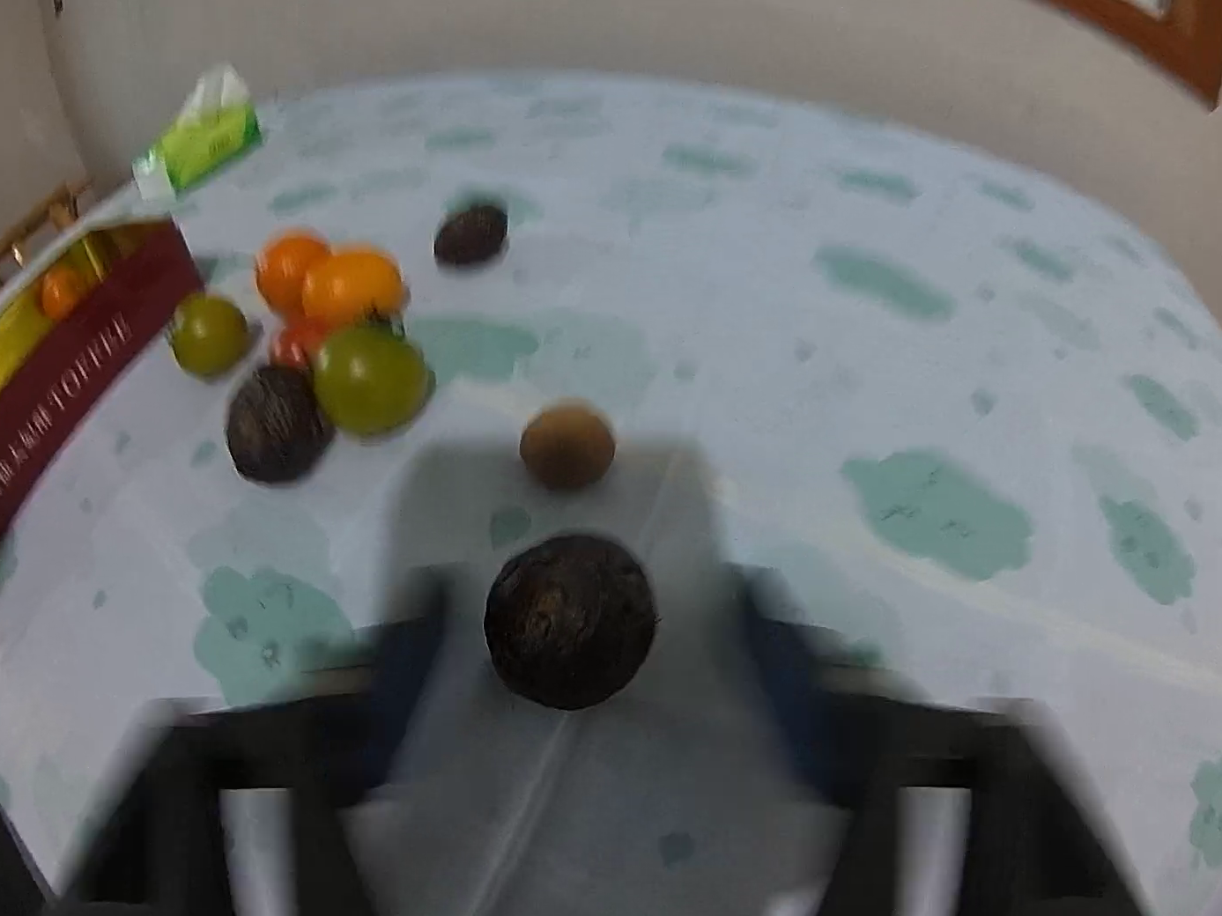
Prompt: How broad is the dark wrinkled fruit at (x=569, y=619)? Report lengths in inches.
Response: 1.4 inches

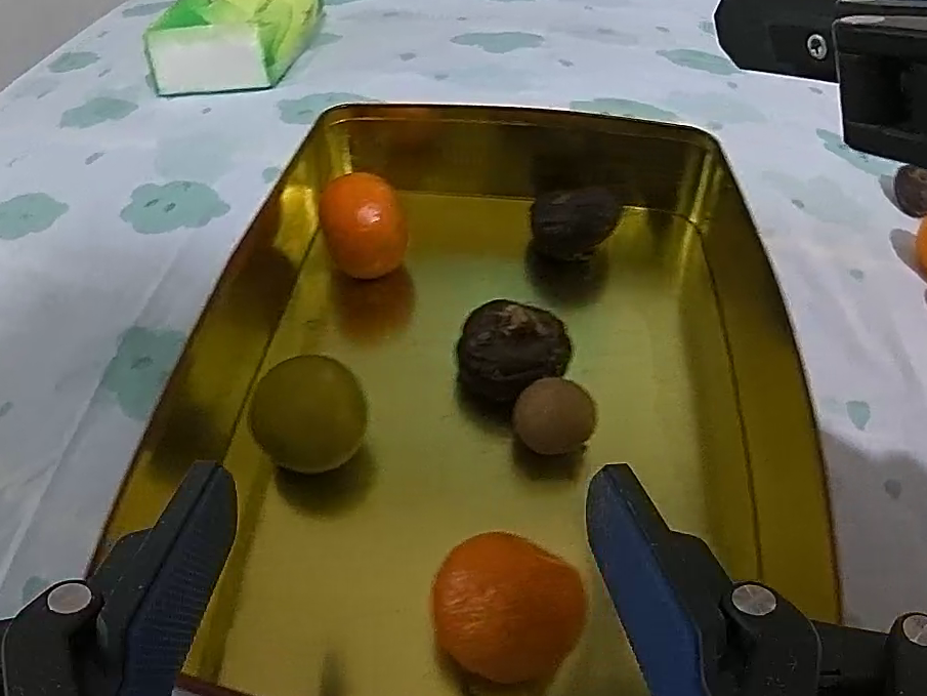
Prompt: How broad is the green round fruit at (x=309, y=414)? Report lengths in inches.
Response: 1.4 inches

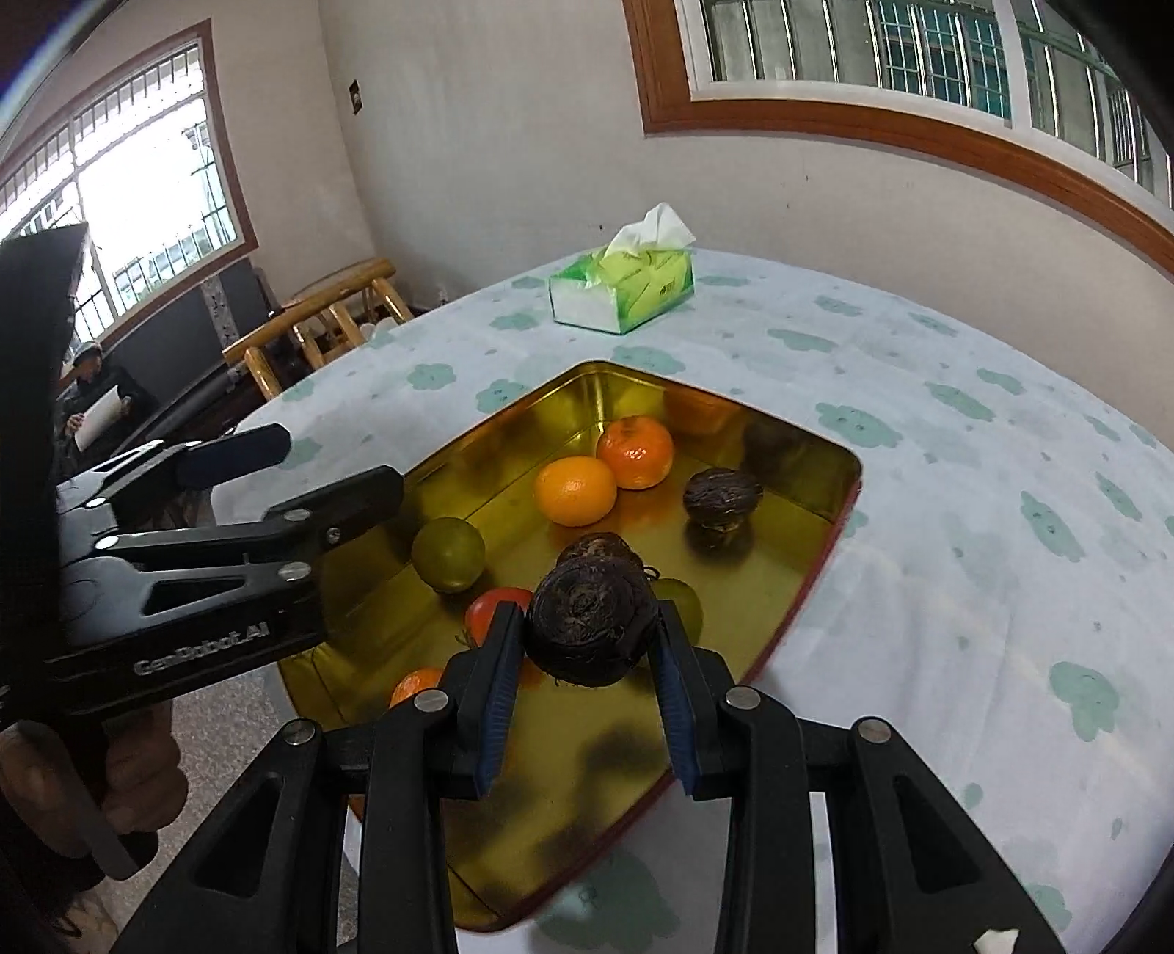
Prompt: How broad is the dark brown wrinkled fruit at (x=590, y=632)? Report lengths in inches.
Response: 1.3 inches

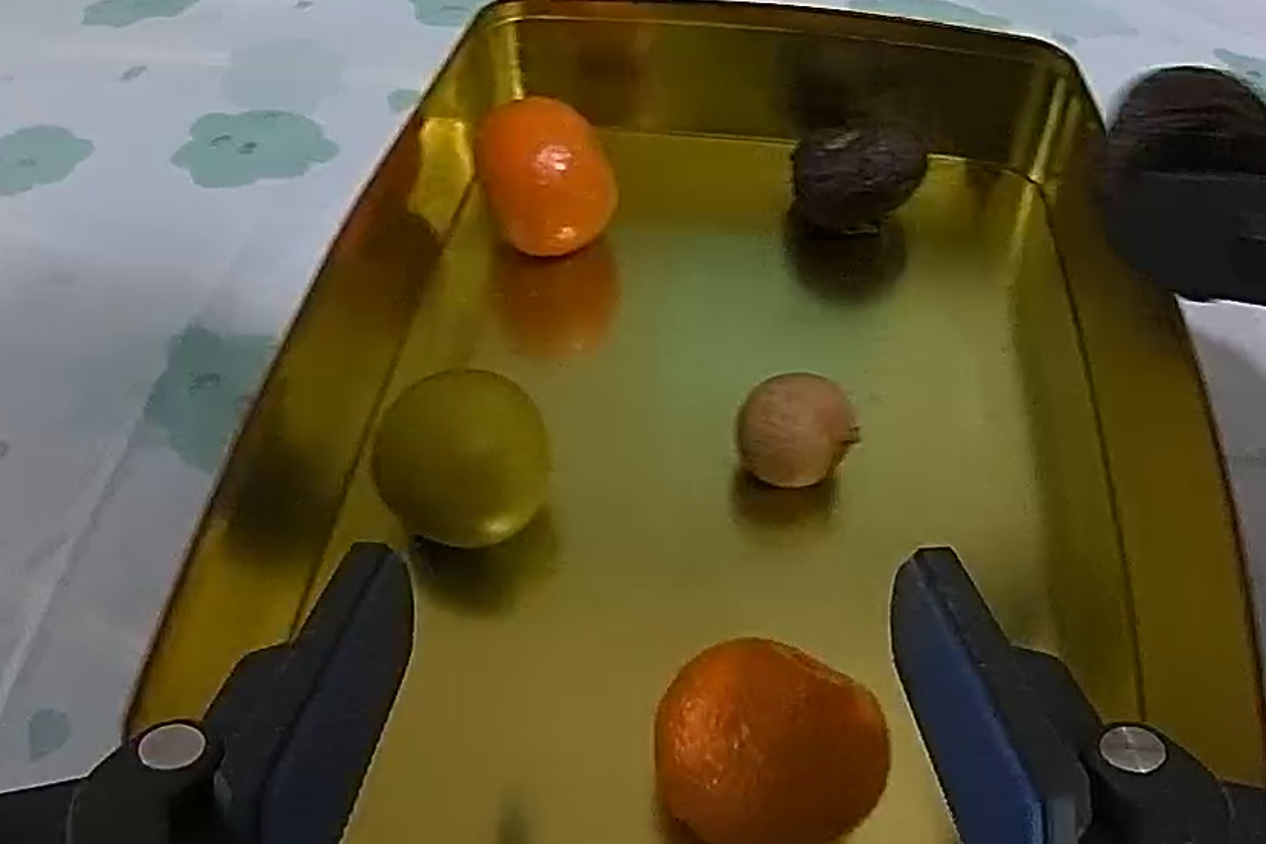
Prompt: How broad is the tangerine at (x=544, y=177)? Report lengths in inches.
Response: 1.3 inches

